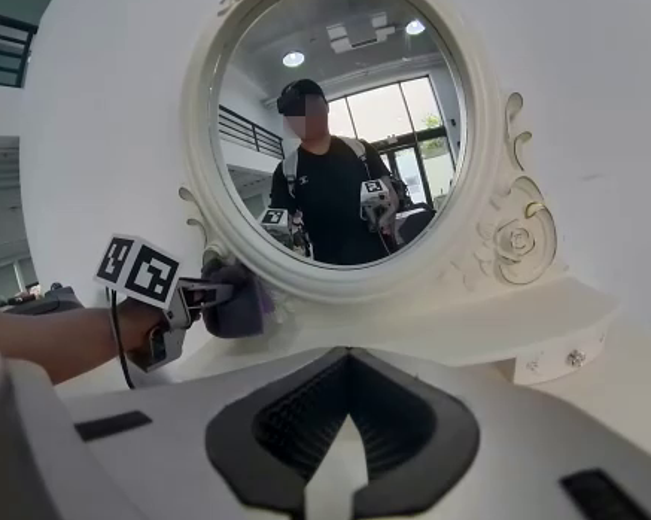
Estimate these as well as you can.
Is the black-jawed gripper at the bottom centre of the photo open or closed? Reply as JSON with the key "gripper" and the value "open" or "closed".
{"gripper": "closed"}

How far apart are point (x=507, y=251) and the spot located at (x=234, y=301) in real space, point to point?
Approximately 17.2 inches

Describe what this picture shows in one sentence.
A black-jawed gripper is in front of a white dressing table with an ornate oval mirror reflecting a person in a black cap and T-shirt, while a second hand-held gripper with a marker cube holds a soft-looking purplish-grey item near the mirror.

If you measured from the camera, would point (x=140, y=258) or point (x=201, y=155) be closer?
Point (x=140, y=258)

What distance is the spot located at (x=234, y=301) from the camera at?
Approximately 14.2 inches

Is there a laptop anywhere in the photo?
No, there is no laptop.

